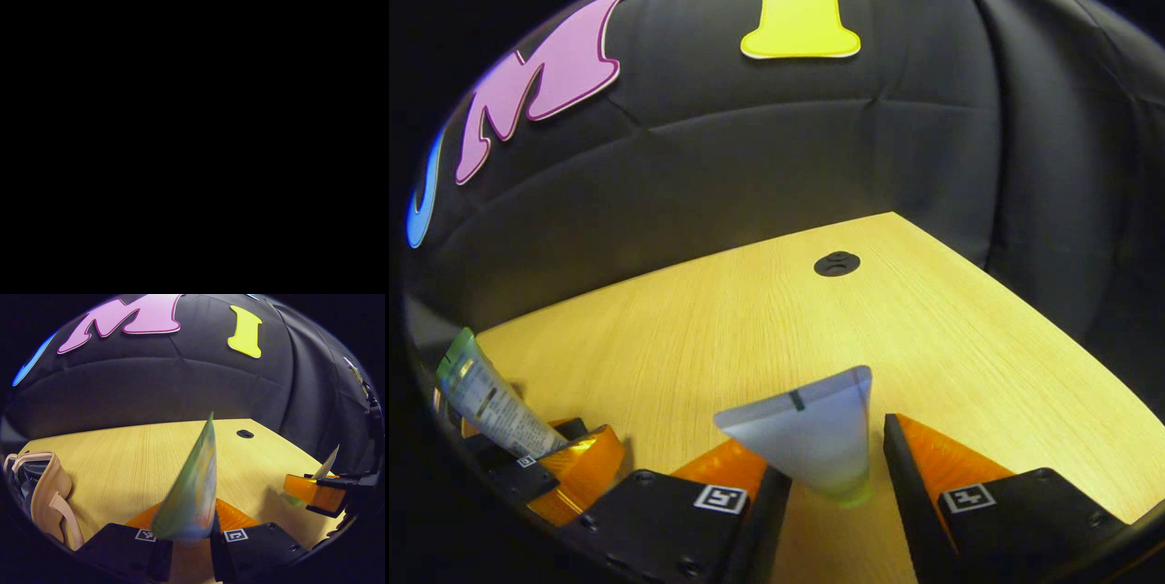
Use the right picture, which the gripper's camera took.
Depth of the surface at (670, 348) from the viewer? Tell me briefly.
Maybe 280 mm.
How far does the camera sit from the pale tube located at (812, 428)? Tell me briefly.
The depth is 64 mm.
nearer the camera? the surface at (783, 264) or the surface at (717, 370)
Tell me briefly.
Pretty sure it's the surface at (717, 370).
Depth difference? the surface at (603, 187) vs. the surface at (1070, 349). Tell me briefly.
Estimated 210 mm.
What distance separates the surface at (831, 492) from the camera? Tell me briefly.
I'd say 98 mm.
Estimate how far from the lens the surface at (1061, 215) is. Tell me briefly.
Looks like 331 mm.
